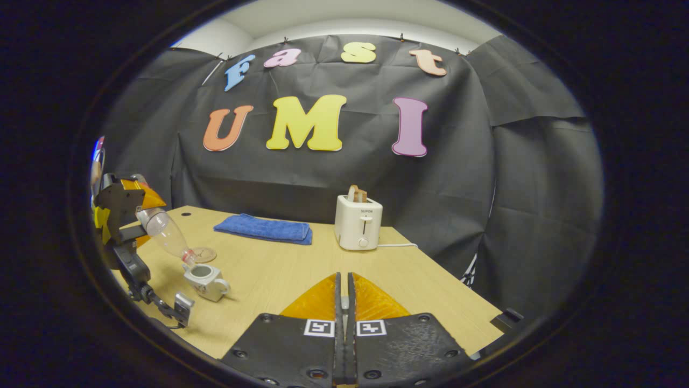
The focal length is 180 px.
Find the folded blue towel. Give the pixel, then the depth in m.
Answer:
[264,229], 0.576 m

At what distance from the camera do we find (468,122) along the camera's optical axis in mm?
557

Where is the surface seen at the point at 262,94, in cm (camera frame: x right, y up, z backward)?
(-41.0, 68.7, -68.0)

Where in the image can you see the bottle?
[163,231]

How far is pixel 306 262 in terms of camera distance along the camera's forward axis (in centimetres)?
45.2

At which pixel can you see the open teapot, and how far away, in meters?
(206,281), 0.194 meters

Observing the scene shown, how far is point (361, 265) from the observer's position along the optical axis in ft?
1.489

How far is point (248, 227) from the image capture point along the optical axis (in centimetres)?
56.9

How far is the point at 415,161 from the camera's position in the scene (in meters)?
0.675

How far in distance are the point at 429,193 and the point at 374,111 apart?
464 mm

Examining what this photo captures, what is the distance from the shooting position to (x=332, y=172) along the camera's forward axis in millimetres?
737

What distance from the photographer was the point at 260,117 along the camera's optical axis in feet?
2.323

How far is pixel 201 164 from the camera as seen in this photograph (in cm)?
74.6

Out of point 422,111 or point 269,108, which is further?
point 269,108

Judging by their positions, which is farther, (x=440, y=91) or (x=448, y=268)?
(x=448, y=268)

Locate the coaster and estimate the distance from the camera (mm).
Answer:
(205, 253), 360 mm

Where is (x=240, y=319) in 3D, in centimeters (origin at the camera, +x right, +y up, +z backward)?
(-15.9, -19.7, -19.3)

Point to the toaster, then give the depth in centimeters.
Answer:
(357, 222), 52.9 centimeters

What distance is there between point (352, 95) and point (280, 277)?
827 mm

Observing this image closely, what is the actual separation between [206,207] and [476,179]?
1.399 meters

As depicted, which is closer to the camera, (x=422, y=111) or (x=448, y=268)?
(x=422, y=111)

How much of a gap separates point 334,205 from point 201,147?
0.864 metres
